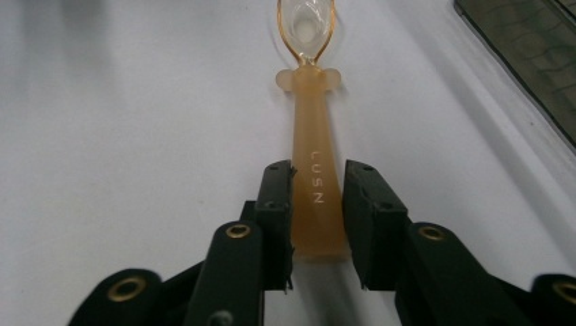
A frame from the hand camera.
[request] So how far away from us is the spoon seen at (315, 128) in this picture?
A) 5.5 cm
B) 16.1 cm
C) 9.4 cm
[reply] C
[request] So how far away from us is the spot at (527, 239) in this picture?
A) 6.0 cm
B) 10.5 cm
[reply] B
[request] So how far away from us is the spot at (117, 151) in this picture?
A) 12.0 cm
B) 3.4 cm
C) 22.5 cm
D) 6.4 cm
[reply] A
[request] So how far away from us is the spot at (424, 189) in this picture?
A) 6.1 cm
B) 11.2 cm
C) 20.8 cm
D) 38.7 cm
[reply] B
